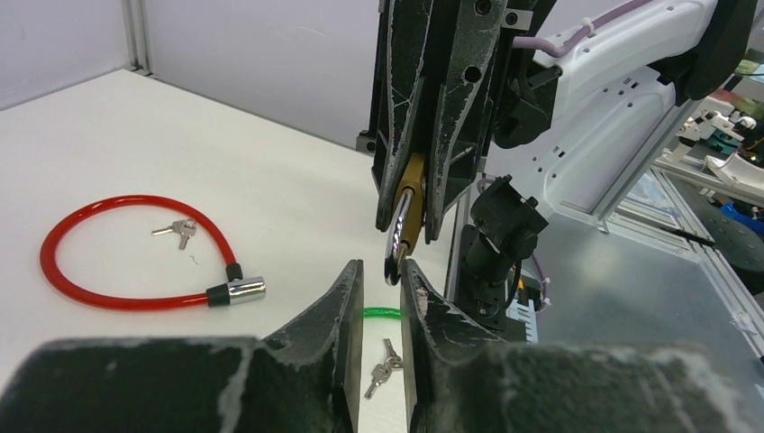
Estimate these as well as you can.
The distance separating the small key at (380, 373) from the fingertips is 304 millimetres.
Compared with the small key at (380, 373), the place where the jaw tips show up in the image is higher.
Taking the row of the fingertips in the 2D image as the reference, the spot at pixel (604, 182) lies above it.
